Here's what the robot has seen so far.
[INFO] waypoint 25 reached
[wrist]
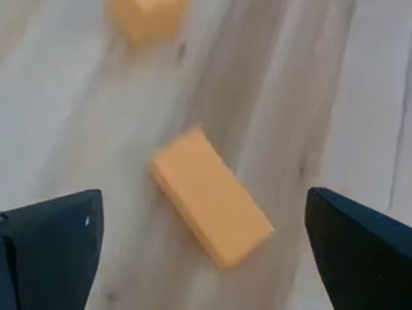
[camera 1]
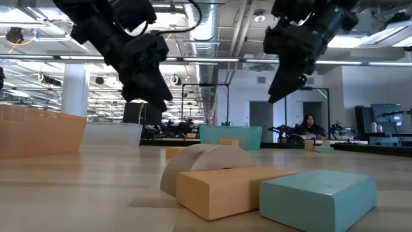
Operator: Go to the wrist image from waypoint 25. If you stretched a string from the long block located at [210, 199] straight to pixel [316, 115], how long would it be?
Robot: 9.3 centimetres
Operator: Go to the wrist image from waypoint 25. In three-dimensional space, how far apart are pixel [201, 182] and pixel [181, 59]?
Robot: 7.7 centimetres
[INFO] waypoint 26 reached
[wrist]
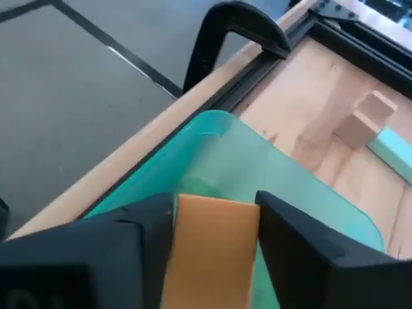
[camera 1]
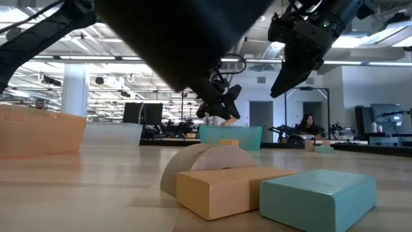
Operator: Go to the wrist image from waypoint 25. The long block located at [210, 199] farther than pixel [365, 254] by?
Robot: 11.6 centimetres
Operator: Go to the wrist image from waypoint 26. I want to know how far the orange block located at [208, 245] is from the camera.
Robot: 9.5 centimetres
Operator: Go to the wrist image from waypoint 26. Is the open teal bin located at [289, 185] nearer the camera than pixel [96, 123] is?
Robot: yes
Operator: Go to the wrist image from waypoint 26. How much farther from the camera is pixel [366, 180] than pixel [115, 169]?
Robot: 7.4 centimetres
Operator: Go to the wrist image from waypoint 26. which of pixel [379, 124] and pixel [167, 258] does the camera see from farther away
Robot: pixel [379, 124]
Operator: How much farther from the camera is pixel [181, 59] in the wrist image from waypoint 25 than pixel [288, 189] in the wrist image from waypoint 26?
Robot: 6.3 centimetres
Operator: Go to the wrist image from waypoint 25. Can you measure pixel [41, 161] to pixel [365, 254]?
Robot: 15.6 centimetres
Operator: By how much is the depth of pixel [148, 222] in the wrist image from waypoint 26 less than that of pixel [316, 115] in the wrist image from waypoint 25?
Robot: 17.8 centimetres
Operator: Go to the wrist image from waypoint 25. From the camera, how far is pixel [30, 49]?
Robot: 21.3 centimetres
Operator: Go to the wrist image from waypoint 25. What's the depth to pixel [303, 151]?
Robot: 24.3 centimetres
